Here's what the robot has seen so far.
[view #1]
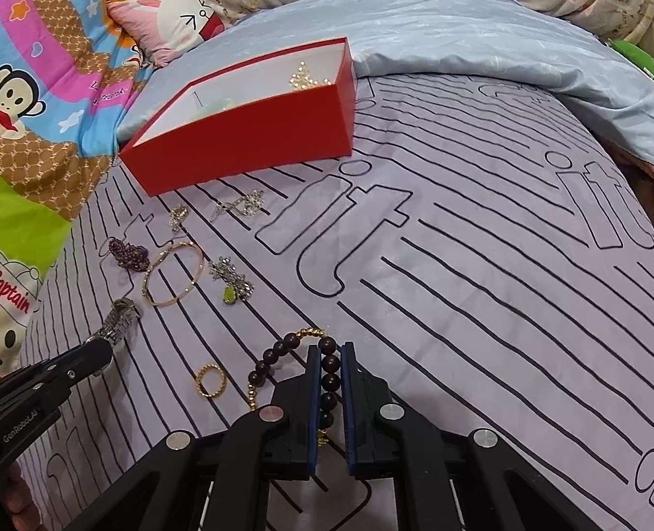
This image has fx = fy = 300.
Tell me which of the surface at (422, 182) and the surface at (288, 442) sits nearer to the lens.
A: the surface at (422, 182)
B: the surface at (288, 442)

B

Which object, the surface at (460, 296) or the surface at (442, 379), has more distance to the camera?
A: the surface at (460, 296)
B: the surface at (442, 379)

A

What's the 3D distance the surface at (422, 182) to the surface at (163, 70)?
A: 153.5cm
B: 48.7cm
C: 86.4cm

C

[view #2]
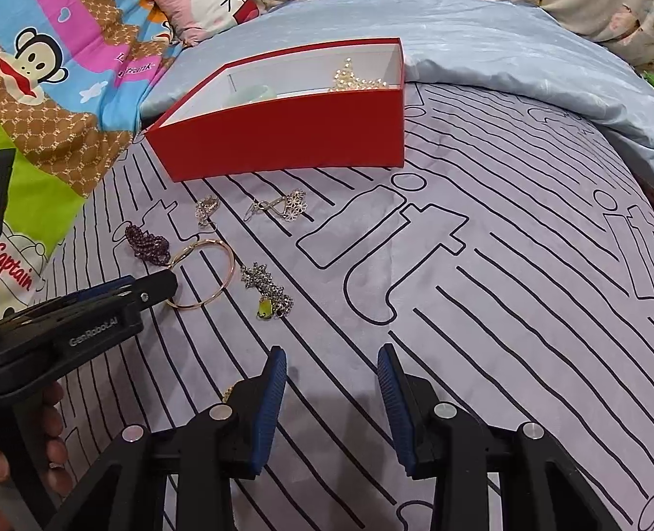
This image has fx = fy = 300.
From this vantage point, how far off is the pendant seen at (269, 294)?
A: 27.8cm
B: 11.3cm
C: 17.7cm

C

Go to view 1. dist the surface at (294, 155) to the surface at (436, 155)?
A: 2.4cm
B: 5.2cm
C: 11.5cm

C

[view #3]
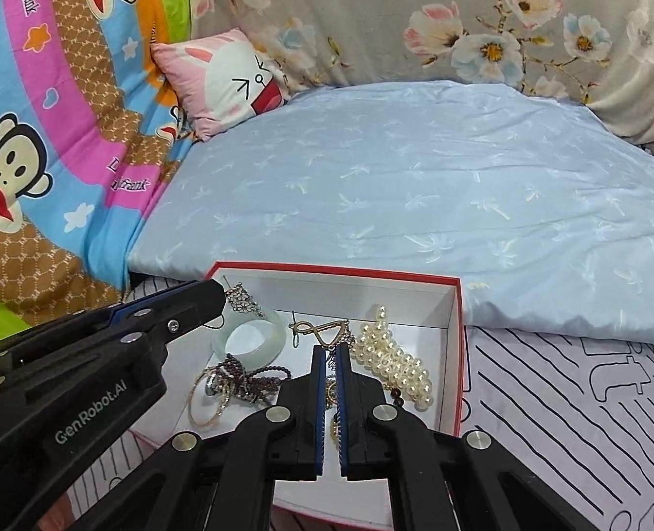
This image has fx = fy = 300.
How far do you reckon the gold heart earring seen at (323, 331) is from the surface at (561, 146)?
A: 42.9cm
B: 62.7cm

B

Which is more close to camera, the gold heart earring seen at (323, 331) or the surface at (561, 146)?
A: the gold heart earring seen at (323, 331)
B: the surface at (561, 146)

A

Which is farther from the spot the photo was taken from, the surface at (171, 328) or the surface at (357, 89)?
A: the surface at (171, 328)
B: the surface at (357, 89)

B

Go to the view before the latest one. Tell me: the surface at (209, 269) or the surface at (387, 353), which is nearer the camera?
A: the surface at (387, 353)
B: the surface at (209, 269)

A

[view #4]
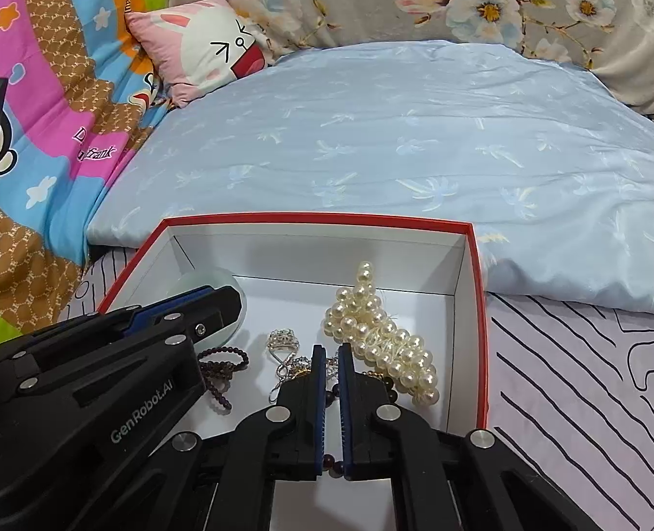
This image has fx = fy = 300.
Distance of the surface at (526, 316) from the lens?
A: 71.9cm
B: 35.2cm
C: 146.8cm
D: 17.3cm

D

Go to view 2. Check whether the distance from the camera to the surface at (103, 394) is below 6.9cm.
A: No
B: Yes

A

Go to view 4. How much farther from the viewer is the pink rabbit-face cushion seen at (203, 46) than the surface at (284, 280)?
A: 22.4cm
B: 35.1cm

B

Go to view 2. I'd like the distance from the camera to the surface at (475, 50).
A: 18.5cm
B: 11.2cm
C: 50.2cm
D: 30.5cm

D

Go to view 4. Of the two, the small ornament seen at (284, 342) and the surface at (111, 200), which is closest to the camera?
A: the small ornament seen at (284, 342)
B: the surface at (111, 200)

A

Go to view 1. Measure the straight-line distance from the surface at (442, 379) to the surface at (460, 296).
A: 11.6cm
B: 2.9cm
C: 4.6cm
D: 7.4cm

C

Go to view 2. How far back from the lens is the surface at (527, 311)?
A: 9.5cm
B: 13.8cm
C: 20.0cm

B

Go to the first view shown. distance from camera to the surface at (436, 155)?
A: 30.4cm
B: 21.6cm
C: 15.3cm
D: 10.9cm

B

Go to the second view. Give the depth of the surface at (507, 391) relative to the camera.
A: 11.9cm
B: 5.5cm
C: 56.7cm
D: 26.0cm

A

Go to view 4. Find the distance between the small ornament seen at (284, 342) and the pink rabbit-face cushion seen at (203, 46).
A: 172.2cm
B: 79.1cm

B

